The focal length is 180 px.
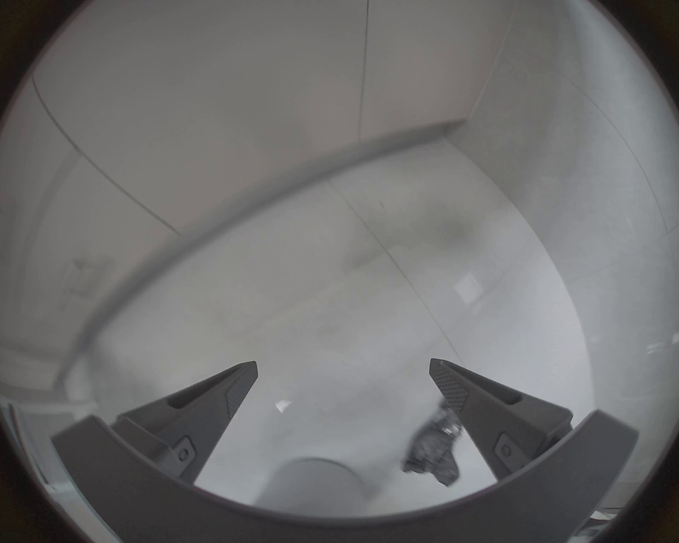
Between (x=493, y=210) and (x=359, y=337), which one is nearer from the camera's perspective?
(x=359, y=337)

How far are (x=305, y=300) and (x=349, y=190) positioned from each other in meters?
0.272

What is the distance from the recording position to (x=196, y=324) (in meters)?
0.310

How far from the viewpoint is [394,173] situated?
1.422 feet

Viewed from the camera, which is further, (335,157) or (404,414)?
(335,157)

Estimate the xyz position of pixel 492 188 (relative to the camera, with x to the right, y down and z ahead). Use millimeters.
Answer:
(473, -260, 436)

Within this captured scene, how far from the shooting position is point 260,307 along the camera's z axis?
32.6 centimetres

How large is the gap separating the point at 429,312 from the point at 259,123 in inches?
16.58

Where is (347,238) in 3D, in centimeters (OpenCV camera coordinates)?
(1.4, -7.0, 37.2)

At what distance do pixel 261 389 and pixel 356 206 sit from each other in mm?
417

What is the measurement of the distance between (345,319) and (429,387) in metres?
0.210

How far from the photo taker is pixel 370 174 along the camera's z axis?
429 mm

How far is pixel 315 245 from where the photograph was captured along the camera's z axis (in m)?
0.366

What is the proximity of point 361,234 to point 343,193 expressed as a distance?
0.377 feet

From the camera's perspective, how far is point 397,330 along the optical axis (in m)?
0.317

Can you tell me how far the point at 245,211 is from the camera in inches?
15.47

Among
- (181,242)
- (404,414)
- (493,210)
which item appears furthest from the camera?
(493,210)

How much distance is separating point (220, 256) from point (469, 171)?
0.727 meters

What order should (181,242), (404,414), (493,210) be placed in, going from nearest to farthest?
(404,414), (181,242), (493,210)

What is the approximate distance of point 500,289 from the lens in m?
0.342

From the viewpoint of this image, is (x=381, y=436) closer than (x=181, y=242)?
Yes

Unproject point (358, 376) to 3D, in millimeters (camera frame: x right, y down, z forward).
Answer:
(31, 183, 294)

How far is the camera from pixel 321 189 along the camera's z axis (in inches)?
16.21
